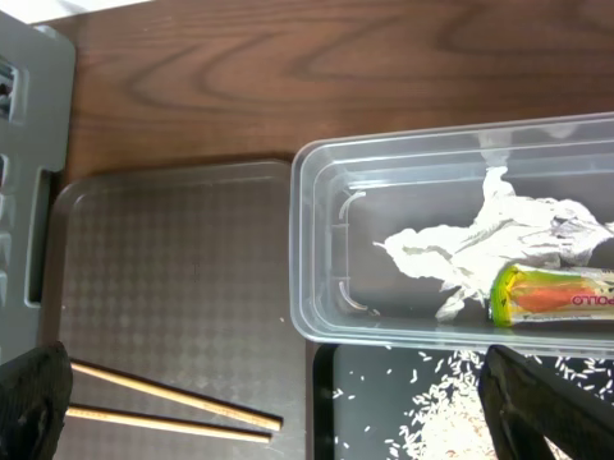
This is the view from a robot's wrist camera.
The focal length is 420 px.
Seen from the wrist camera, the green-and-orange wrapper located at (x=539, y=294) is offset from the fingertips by 0.19 m right.
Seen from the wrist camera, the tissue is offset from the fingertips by 0.19 m right.
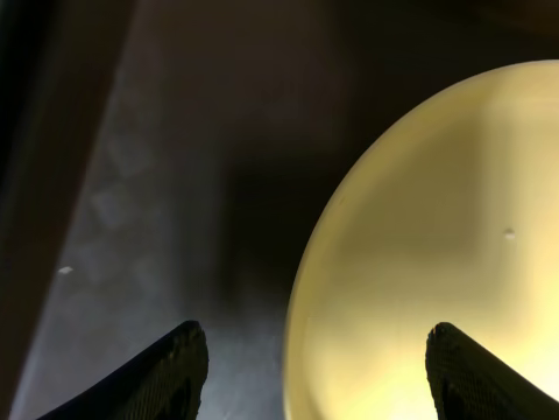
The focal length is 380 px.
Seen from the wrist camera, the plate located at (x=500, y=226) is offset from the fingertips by 0.07 m right.
